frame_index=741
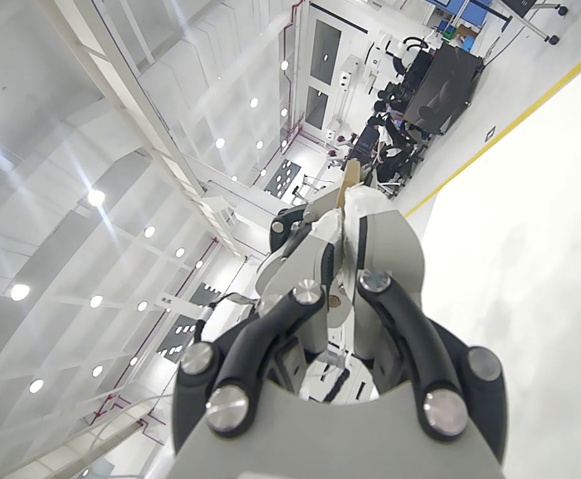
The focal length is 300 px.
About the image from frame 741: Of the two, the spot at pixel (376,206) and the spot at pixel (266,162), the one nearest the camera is the spot at pixel (376,206).
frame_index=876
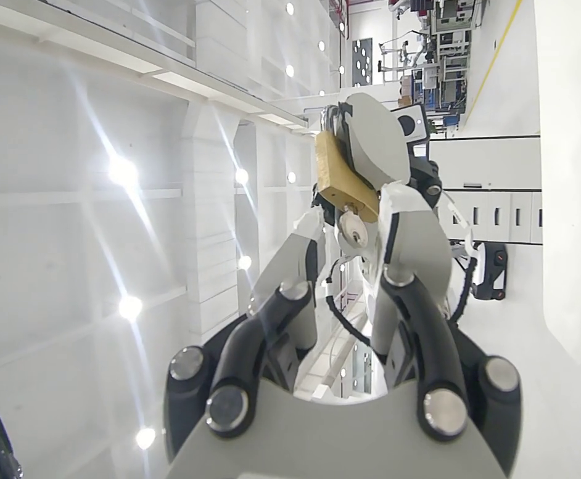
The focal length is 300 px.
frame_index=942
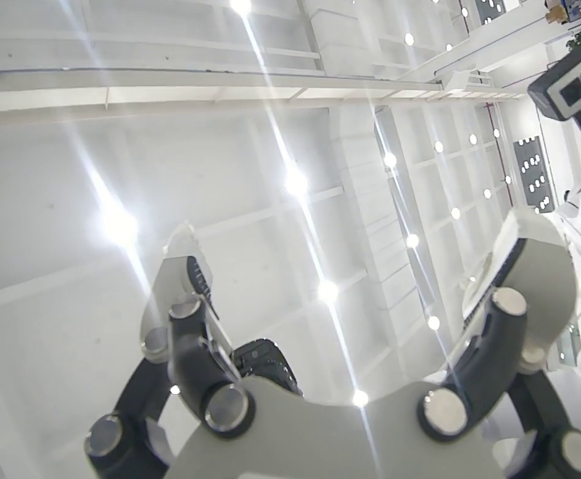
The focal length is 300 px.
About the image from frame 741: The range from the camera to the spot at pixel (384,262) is 11.1 centimeters.
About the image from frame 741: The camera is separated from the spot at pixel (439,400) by 7.0 centimeters.
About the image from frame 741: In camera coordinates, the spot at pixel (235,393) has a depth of 7.9 centimeters.
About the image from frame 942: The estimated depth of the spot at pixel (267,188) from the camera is 320.9 centimeters.
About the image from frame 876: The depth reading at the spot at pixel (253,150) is 529.3 centimeters.
